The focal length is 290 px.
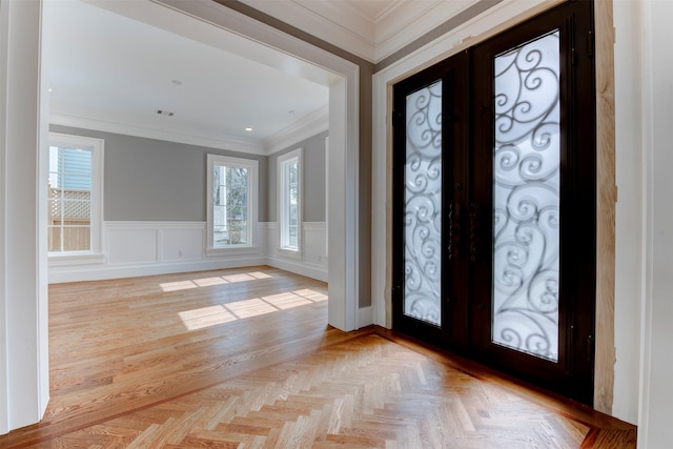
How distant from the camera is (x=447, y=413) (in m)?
1.49

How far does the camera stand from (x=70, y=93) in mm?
4039

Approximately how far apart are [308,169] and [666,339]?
4.78 metres

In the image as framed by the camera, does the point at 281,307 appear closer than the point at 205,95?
Yes

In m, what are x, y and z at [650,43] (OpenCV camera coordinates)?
(1.21, -0.70, 1.13)

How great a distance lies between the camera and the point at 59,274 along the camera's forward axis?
4531 mm

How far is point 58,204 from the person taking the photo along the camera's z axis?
4.75m

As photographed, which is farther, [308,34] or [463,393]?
[308,34]

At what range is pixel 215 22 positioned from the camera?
1.91m

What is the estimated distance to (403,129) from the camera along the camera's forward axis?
2.55 metres

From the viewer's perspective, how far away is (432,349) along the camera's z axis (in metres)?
2.22

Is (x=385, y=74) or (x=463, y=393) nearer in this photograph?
(x=463, y=393)

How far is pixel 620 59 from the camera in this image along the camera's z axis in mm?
1387

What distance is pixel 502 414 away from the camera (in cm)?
148

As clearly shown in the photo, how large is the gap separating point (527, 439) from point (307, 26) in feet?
9.58

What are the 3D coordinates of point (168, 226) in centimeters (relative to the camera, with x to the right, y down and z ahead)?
(-315, 4, 553)

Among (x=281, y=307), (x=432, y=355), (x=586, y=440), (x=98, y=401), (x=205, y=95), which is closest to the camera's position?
(x=586, y=440)

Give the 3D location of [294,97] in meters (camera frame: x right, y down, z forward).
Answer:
(-0.59, -1.80, 4.17)

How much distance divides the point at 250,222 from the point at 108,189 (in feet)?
8.25

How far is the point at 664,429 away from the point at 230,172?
21.4 ft

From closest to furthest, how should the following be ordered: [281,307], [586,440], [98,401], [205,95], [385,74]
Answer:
[586,440] < [98,401] < [385,74] < [281,307] < [205,95]

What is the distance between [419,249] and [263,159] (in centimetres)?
499

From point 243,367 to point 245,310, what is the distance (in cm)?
131
